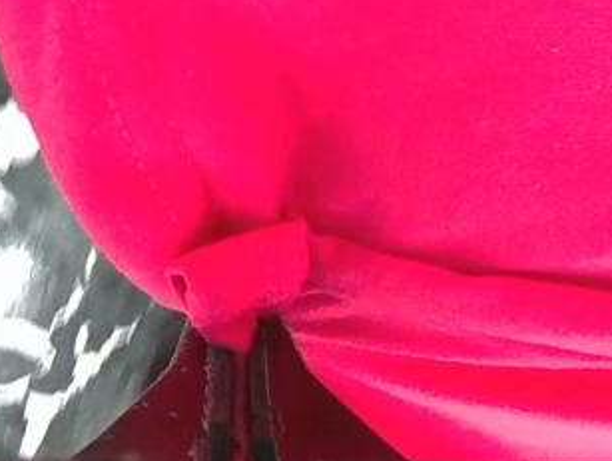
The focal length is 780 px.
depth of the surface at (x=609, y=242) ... 130 millimeters
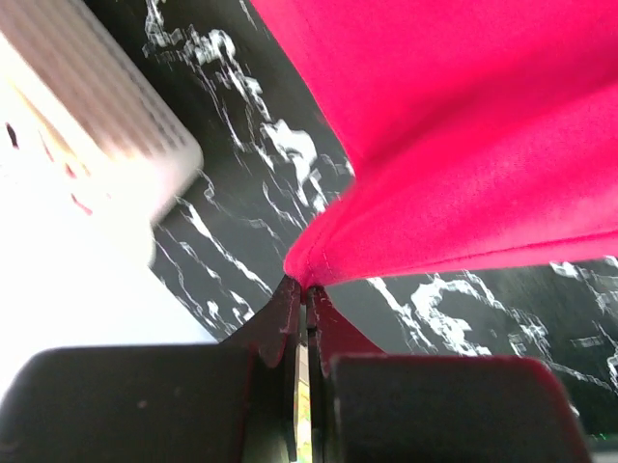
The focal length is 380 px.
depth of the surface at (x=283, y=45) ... 214 millimeters
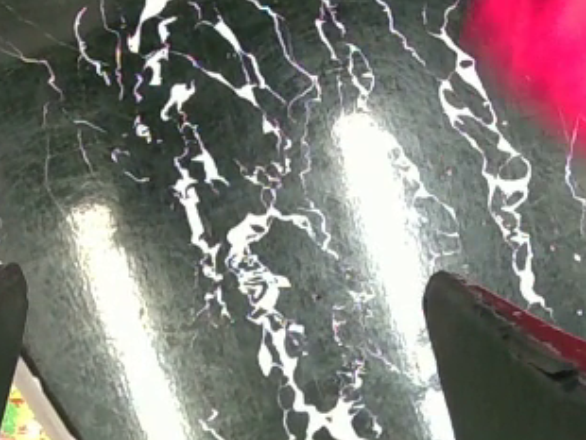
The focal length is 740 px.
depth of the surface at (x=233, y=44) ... 373 millimeters
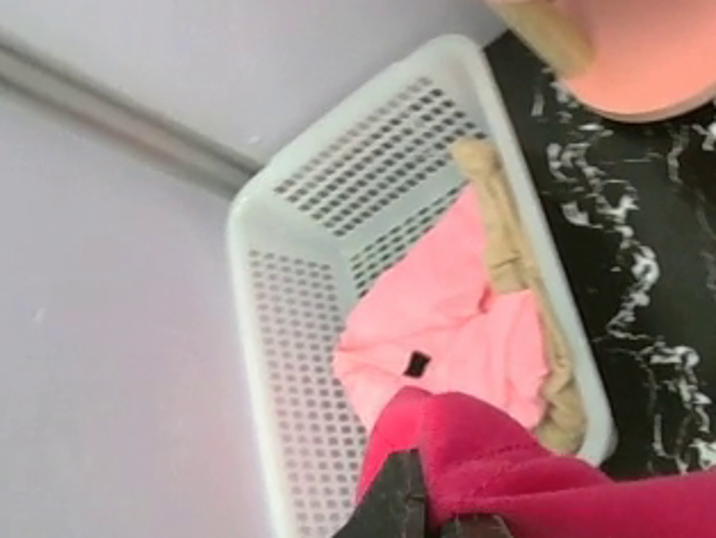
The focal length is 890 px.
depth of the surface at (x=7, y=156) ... 631 millimeters
